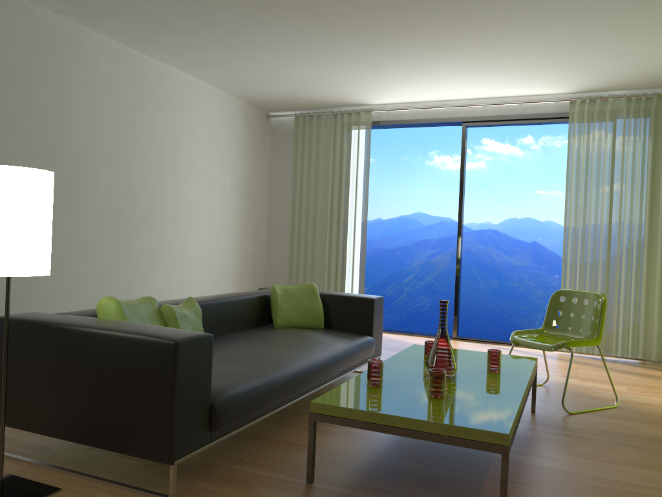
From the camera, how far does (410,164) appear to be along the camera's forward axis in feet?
41.3

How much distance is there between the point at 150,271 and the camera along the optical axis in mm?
5344

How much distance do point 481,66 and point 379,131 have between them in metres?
7.52

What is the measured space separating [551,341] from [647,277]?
7.28 feet

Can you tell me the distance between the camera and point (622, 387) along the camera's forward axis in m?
4.45

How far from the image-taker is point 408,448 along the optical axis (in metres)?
2.90

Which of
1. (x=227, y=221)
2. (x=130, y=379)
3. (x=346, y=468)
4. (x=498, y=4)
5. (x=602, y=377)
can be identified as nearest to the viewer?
(x=130, y=379)

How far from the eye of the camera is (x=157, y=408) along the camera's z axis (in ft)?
7.21

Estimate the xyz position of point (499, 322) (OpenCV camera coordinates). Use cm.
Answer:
(357, 157, 1217)

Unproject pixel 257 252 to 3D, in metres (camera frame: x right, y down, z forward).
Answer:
(-0.91, 0.05, 7.11)

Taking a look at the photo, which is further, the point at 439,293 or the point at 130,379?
the point at 439,293

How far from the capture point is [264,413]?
2823 millimetres

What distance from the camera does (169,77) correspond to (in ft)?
17.9

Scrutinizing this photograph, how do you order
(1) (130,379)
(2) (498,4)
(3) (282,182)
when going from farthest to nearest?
(3) (282,182), (2) (498,4), (1) (130,379)

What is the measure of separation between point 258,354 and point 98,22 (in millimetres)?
2946

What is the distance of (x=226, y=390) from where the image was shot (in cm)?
252

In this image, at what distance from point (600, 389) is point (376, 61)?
325cm

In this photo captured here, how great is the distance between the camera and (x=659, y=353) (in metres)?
5.48

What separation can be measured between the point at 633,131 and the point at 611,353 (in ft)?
7.16

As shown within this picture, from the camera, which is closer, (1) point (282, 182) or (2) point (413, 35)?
(2) point (413, 35)

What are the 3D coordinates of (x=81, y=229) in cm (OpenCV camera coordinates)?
(-199, -15, 457)

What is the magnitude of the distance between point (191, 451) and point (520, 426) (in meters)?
1.97

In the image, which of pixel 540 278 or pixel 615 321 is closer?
pixel 615 321
